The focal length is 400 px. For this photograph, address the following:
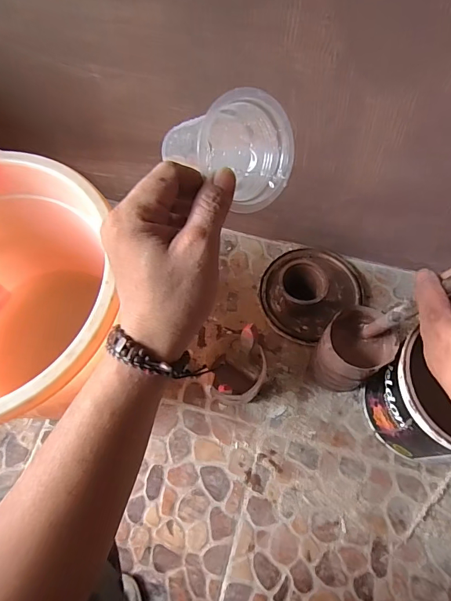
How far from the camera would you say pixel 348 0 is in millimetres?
386

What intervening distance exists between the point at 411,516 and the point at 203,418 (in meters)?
0.331

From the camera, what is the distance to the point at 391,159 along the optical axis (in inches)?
20.86

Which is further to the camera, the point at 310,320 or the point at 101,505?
the point at 310,320

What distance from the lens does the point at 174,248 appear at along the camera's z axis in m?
0.218

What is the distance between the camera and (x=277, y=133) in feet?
0.908

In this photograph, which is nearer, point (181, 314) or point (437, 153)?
point (181, 314)

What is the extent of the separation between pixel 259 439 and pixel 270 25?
531 mm

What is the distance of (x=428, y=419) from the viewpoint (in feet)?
1.459

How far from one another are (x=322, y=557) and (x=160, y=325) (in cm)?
50.3

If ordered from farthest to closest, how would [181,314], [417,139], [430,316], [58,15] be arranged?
[58,15] → [417,139] → [430,316] → [181,314]

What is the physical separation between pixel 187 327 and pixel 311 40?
0.362 meters

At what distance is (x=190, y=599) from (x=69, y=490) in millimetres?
443

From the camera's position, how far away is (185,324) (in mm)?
225

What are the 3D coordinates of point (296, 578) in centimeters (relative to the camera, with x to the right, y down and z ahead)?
(9.8, 38.3, 53.8)

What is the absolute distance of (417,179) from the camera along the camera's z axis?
55.7 centimetres

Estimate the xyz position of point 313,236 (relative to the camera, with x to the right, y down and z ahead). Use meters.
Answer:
(0.154, -0.111, 0.701)

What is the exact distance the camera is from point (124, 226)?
0.219 meters

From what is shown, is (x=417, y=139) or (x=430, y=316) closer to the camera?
(x=430, y=316)

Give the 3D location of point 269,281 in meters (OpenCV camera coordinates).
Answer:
(0.079, -0.033, 0.711)

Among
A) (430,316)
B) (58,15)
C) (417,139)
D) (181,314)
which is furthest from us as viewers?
(58,15)

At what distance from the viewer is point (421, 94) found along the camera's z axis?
44.3 centimetres

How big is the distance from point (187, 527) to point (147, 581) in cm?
8.7
